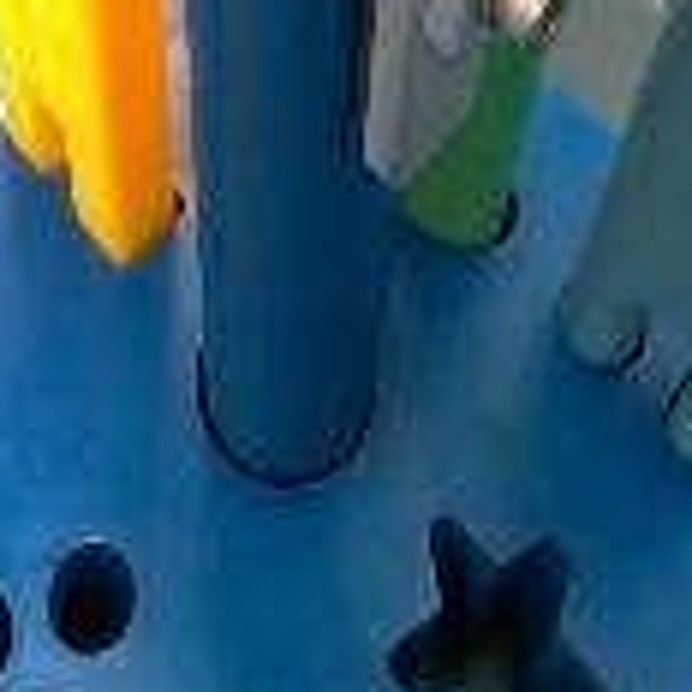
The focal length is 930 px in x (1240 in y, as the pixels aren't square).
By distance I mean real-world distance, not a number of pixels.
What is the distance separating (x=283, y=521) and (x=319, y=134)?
9.3 cm

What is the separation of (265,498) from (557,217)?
10.0cm

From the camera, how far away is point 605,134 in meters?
0.269

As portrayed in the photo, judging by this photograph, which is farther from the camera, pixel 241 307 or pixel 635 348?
pixel 635 348

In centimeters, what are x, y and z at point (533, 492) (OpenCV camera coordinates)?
(4.3, 2.5, 22.4)

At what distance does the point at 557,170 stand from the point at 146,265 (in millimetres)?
115

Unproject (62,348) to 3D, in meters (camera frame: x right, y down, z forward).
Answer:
(-0.069, 0.001, 0.225)

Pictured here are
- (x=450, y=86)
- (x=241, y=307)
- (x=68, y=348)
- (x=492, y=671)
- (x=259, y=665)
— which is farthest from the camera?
(x=492, y=671)

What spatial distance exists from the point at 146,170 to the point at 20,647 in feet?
0.278

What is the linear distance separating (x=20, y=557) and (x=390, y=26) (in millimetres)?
133

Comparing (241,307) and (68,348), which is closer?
(241,307)

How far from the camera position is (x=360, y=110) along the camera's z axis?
0.451ft

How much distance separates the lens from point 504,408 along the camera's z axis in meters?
0.231

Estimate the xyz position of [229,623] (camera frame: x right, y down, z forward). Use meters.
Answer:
(-0.025, 0.044, 0.204)

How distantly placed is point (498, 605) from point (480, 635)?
1.3cm

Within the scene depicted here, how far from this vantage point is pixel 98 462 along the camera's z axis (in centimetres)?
21.4

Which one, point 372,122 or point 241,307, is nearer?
point 372,122

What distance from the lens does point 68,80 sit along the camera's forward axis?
201 mm

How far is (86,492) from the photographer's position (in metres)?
0.211

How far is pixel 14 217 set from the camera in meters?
0.238

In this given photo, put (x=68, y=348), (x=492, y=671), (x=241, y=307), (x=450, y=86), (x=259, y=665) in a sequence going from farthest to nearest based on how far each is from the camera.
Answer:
1. (x=492, y=671)
2. (x=68, y=348)
3. (x=259, y=665)
4. (x=241, y=307)
5. (x=450, y=86)

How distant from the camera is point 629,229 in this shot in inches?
8.20

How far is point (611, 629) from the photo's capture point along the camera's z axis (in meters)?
0.213
